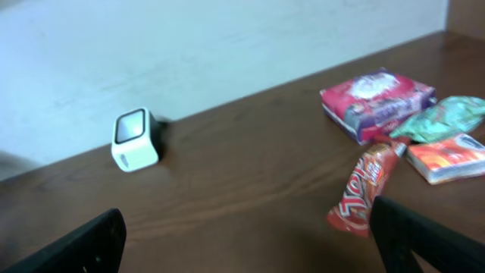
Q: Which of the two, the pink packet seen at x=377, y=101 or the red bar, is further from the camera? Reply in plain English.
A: Comparing how far the pink packet seen at x=377, y=101 and the red bar are from the camera, the farther is the pink packet.
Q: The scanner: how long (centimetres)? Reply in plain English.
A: The longest visible dimension of the scanner is 13.4 cm.
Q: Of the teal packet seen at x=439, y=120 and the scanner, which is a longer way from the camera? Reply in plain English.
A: In terms of distance to the camera, between the teal packet seen at x=439, y=120 and the scanner the larger belongs to the scanner.
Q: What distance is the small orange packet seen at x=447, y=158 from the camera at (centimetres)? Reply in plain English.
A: The small orange packet seen at x=447, y=158 has a depth from the camera of 29.4 cm.
